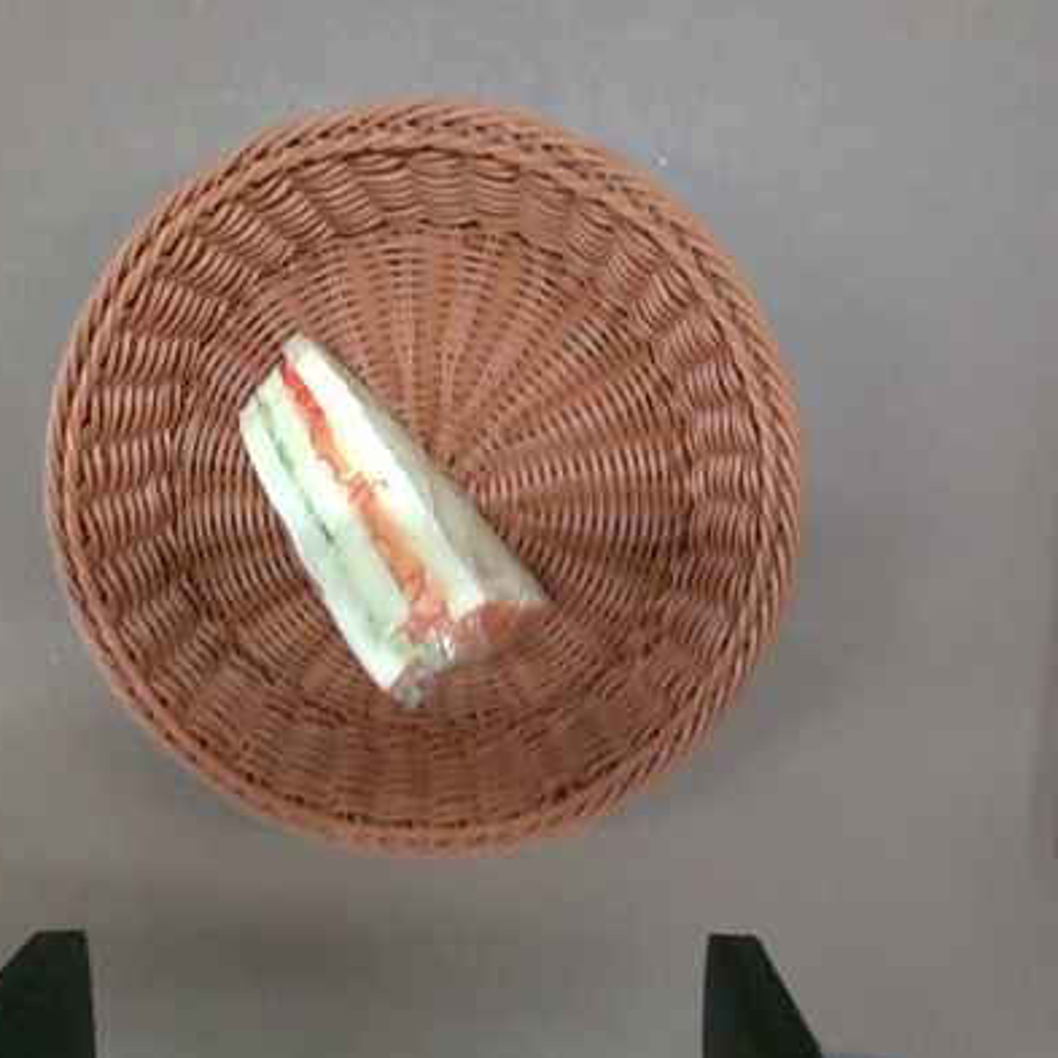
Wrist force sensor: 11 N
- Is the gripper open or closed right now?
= Wide open
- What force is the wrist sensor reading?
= The wrist force sensor reads 11 N.
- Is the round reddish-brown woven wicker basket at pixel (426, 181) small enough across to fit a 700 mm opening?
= yes
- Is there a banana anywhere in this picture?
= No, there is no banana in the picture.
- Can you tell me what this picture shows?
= A wrapped sandwich lies in a round woven basket on a plain grey surface, with two dark gripper fingers at the bottom edge.
